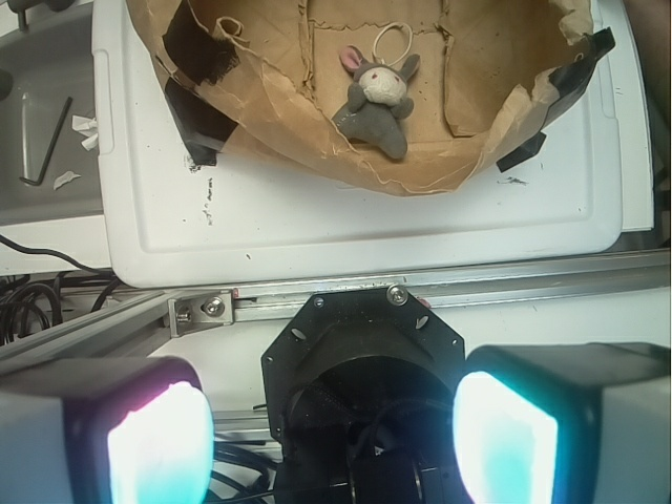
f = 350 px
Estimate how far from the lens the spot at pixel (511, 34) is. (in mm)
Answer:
The estimated depth of the spot at pixel (511, 34) from the camera is 242 millimeters.
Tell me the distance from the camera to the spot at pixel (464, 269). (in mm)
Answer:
The distance from the camera to the spot at pixel (464, 269) comes out to 270 millimeters.
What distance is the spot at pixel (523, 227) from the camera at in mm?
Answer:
From where the picture was taken, the spot at pixel (523, 227) is about 267 millimeters away.
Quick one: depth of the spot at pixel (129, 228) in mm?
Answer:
The picture puts the spot at pixel (129, 228) at a depth of 285 millimeters.
